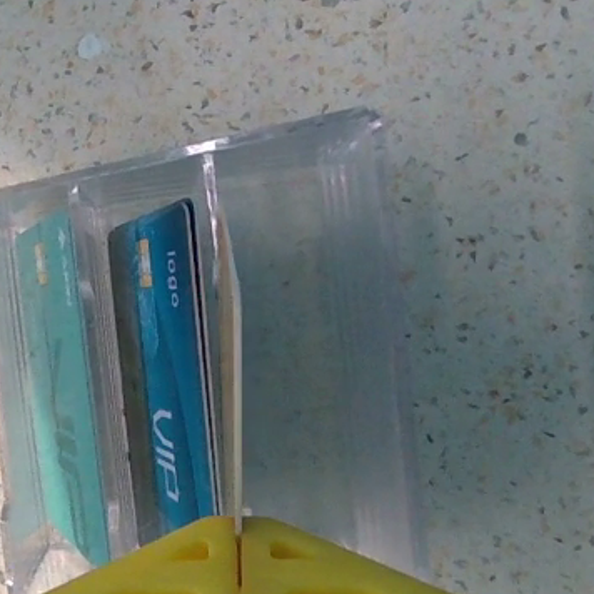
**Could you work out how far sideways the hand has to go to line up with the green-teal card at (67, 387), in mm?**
left 42 mm

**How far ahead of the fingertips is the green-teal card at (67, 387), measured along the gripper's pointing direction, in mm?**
68 mm

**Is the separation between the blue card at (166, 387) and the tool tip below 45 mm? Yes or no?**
no

